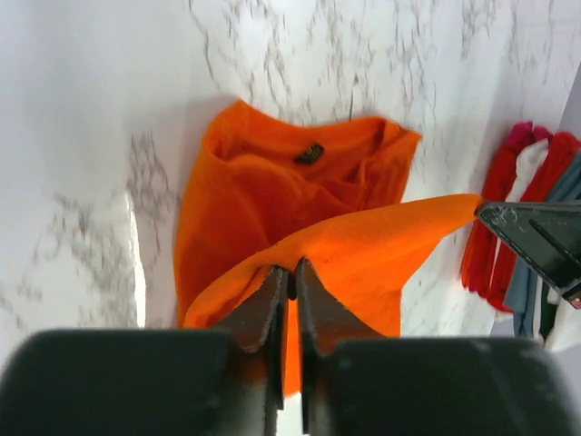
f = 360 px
How much farther from the viewer is pixel column 447, row 80 than pixel column 275, row 333? No need to be exact.

I'd say 27cm.

Quick one: depth of pixel column 103, row 244? No need to be exact.

Looks like 19cm.

Depth order question: does pixel column 481, row 178 come after pixel column 175, row 78 going away from the camera?

Yes

